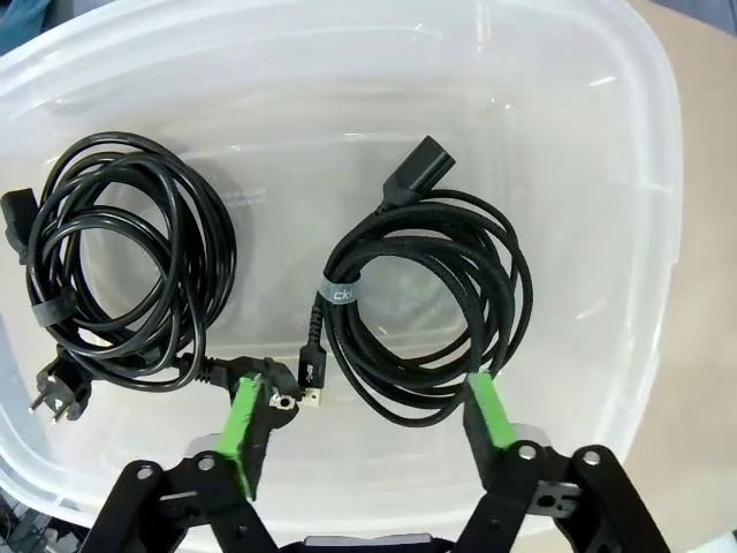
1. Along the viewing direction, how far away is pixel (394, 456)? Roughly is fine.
About 28 cm
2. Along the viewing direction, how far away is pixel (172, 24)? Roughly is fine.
About 10 cm
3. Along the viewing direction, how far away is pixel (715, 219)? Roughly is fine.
About 22 cm
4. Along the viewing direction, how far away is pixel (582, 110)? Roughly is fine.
About 13 cm
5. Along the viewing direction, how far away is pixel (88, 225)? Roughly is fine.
About 16 cm
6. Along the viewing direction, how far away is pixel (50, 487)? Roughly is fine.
About 16 cm
